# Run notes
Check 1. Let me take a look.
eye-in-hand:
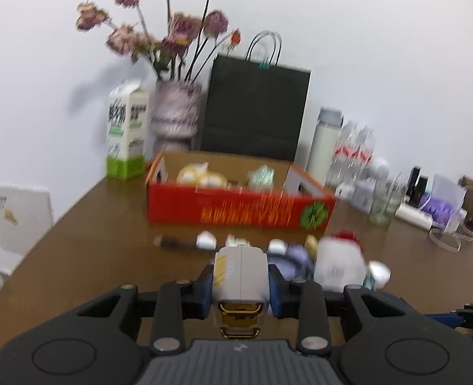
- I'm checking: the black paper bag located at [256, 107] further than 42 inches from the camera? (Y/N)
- N
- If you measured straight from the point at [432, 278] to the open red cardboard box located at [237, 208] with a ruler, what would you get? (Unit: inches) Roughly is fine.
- I'd say 15 inches.
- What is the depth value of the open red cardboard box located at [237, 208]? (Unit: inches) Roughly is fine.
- Somewhere near 16 inches.
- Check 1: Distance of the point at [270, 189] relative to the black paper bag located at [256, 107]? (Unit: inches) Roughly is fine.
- Around 9 inches, point to point.
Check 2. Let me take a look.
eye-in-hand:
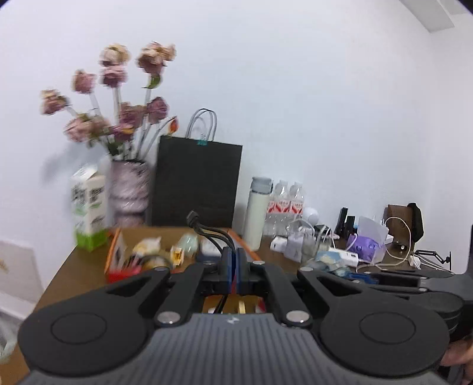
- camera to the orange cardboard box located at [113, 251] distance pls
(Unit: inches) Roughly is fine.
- I'd say 17 inches.
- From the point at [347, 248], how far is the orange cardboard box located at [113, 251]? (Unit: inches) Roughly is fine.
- I'd say 30 inches.
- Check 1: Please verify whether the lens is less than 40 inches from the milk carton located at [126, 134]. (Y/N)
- Y
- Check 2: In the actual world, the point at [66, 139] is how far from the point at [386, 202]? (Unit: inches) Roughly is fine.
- Roughly 61 inches in a straight line.
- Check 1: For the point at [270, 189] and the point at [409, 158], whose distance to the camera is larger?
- The point at [409, 158], by depth.
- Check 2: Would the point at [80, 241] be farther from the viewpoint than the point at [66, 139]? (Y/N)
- N
